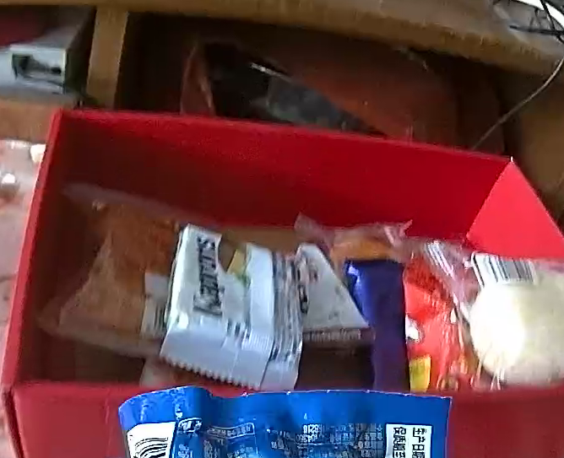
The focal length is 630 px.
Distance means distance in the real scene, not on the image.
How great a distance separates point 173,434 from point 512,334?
0.19 m

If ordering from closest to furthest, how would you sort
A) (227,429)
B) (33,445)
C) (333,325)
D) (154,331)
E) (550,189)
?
(227,429), (33,445), (154,331), (333,325), (550,189)

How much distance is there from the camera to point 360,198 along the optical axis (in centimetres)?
39.2

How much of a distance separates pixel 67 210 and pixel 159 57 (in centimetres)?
17.6

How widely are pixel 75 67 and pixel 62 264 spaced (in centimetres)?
17.9

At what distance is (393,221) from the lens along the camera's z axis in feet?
1.34

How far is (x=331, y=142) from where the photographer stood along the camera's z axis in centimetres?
36.4

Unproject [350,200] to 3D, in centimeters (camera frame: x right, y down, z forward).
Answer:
(4.2, -1.8, 39.0)

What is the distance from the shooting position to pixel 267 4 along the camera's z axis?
14.13 inches

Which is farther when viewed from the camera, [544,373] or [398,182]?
[398,182]

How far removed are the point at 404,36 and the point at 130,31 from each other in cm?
17.5

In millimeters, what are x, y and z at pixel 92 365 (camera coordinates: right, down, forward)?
(-78, 55, 248)

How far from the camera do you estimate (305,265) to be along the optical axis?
333 millimetres

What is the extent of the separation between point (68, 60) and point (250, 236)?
0.17 m

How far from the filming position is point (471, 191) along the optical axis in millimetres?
407

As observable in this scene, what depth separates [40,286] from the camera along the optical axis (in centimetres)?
24.6

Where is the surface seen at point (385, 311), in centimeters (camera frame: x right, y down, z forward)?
(5.2, 4.1, 31.1)

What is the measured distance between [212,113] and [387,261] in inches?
7.54

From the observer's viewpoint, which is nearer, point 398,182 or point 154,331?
point 154,331

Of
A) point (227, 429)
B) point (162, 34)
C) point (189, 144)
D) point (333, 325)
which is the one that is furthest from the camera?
point (162, 34)

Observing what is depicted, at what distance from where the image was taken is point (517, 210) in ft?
1.25

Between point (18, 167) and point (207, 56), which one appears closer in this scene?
point (18, 167)

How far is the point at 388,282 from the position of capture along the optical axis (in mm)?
320
